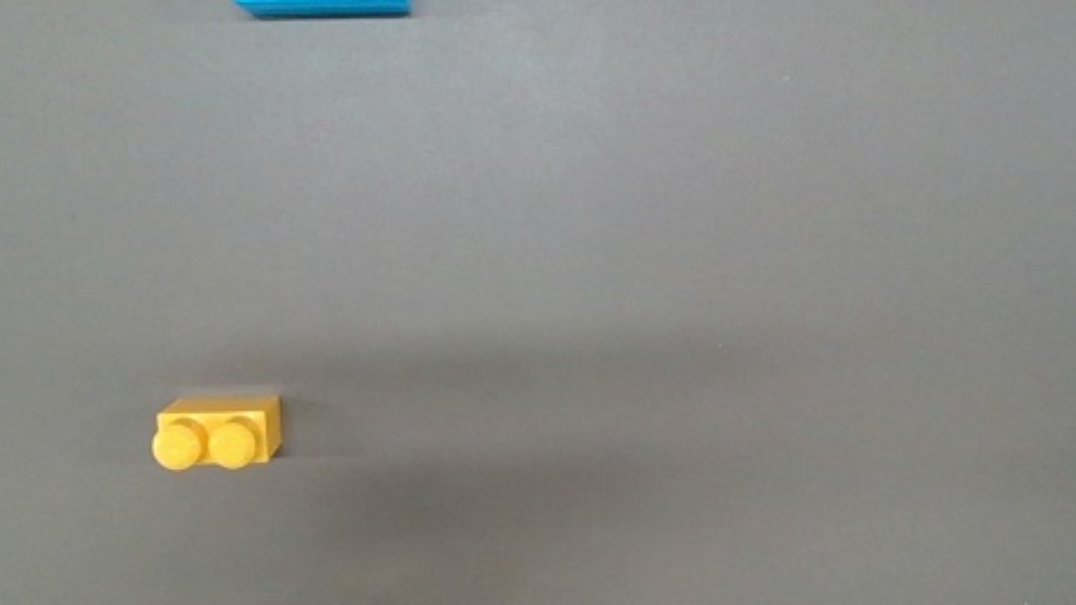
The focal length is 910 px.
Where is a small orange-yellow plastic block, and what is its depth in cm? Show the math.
Position in the image: (234, 433)
Edge pixels: (154, 435), (280, 430)
Size in pixels = sqrt((280 - 154)^2 + (435 - 430)^2) = 126 px
True size ≈ 7.0 cm
Depth = focal length * true size / size in pixels = 910 * 7.0 / 126 = 50.6 cm
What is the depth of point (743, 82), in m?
0.544
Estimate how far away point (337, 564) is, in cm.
57.9
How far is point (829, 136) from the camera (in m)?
0.551
